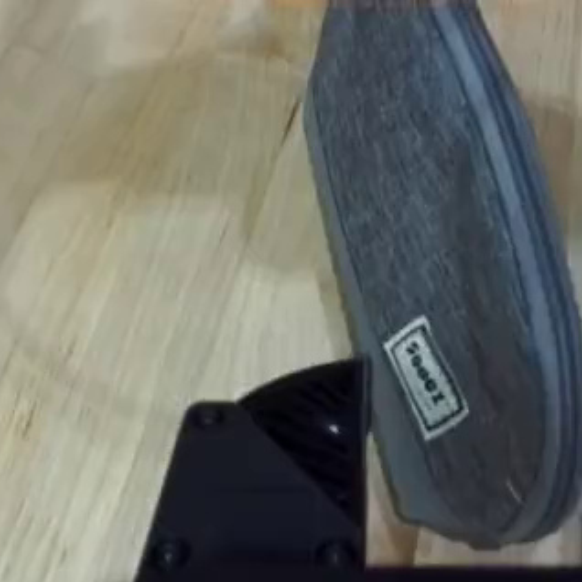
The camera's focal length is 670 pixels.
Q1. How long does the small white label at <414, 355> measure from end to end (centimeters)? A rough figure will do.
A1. Around 4 cm, longest side.

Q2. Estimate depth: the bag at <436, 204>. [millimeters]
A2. I'd estimate 217 mm.

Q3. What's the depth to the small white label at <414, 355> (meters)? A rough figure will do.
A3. Somewhere near 0.22 m.

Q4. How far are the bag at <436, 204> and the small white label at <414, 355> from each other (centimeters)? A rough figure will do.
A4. The distance is about 5 cm.

